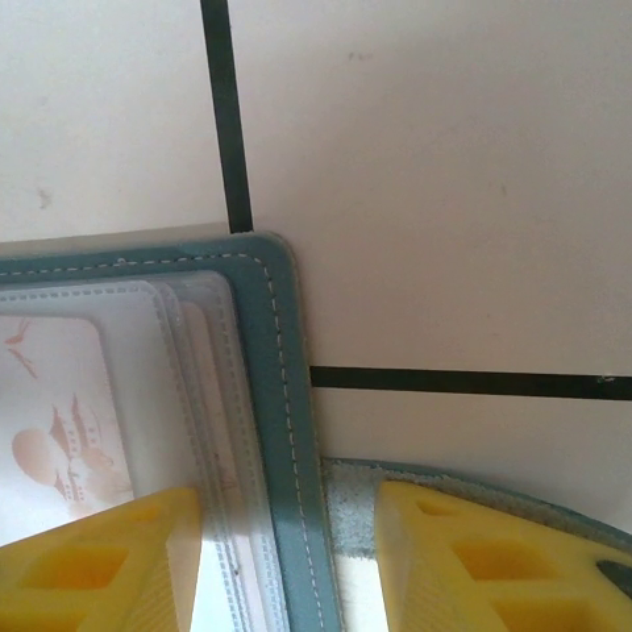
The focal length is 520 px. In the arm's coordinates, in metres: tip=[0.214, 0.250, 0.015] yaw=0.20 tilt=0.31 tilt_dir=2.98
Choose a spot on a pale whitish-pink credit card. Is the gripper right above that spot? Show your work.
Pale whitish-pink credit card: at (0, 400)
Spot straight below the gripper: (288, 511)
Offset right in the picture ≈ -0.054 m
Offset up in the picture ≈ 0.018 m
Picture right, in the arm's axes = (cos(yaw), sin(yaw)) = (cos(0.20), sin(0.20)) = (0.980, 0.199)
Picture up, in the arm's axes = (-sin(yaw), cos(yaw)) = (-0.199, 0.980)
Move = offset right × picture right + offset up × picture up = -0.054 × (0.980, 0.199) + 0.018 × (-0.199, 0.980) = (-0.057, 0.007) m
Target = tip + move = (0.214, 0.250) + (-0.057, 0.007) = (0.157, 0.257) m
Length of the move = √((-0.057)² + 0.007²) = 0.057 m
Lined up (within 0.02 m)? 0.057 ≥ 0.02, so no
